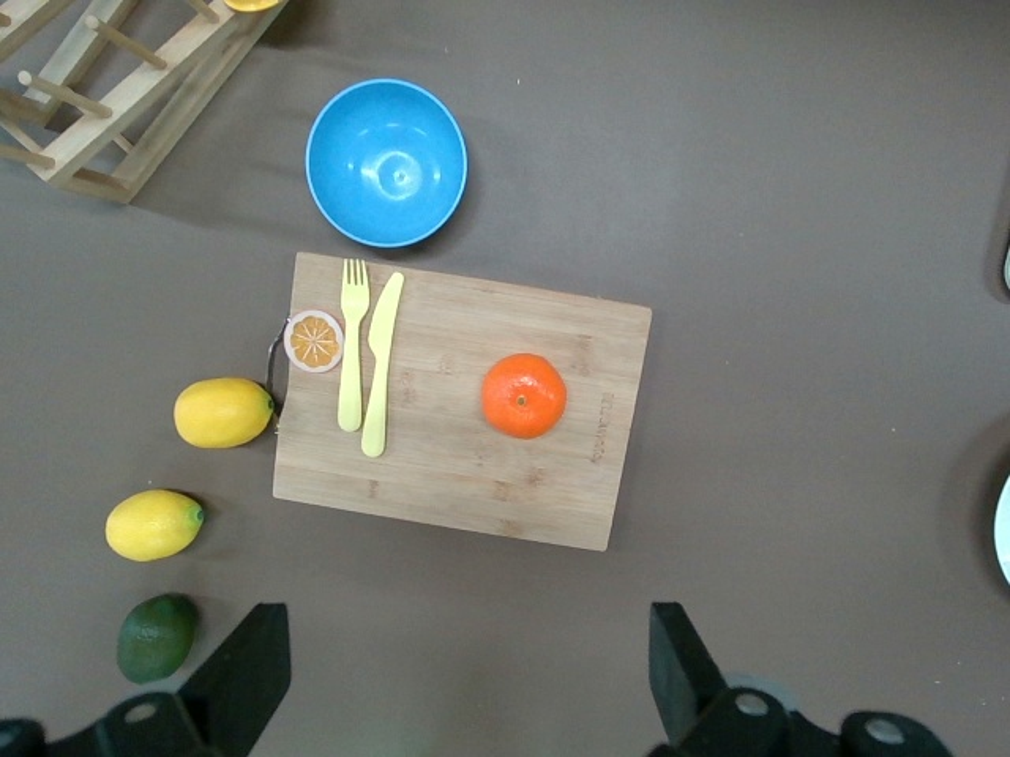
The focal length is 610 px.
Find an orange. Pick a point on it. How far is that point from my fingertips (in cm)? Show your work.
Where the fingertips would meet: at (471, 616), depth ≈ 16.4 cm
Orange: at (524, 395), depth ≈ 51.0 cm
Forward = object depth - fingertip depth = 51.0 - 16.4 = 34.6 cm
Right of the fingertips ≈ 2.2 cm
Down from the fingertips ≈ -5.4 cm
Distance = sqrt(forward^2 + right^2 + down^2) = sqrt(34.6^2 + 2.2^2 + (-5.4)^2) = 35.1 cm
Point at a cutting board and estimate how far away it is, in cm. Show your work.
Location: (450, 472)
Edge pixels: (289, 374), (630, 431)
Span in the image = sqrt((630 - 289)^2 + (431 - 374)^2) = 346 px
Real span ≈ 32.4 cm
Depth = focal length * real span / span in the image = 610 * 32.4 / 346 = 57.1 cm
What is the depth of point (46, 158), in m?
0.47
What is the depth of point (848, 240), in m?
0.56
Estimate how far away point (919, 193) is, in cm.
54.8
